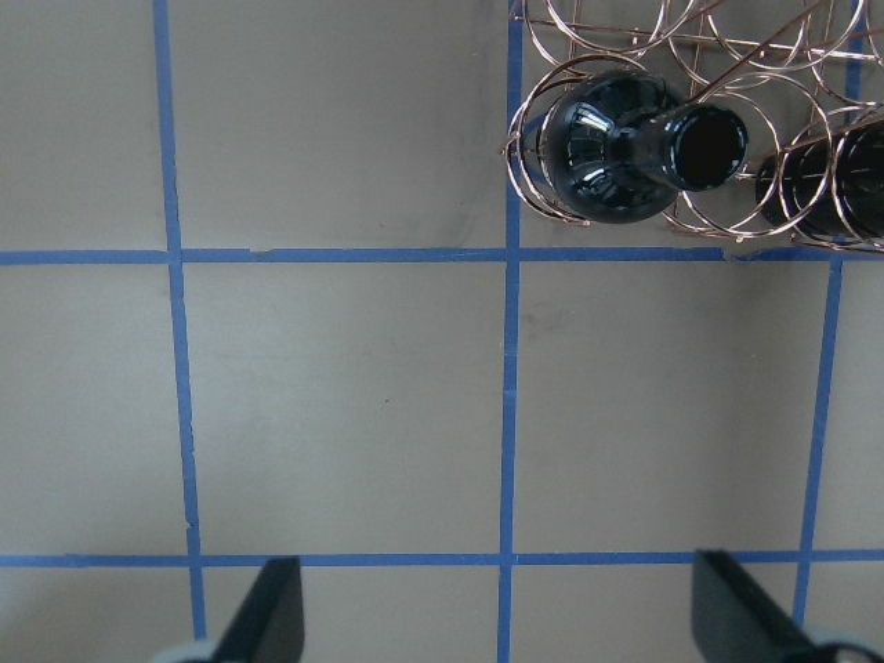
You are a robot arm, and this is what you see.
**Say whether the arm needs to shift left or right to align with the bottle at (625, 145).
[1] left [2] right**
[2]

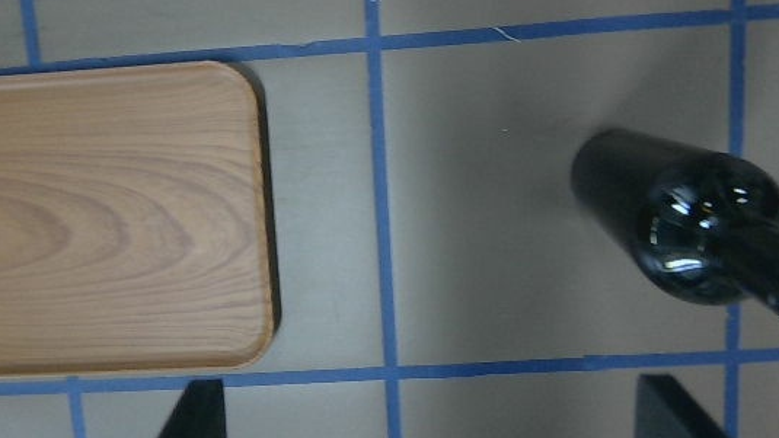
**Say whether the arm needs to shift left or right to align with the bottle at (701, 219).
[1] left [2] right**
[2]

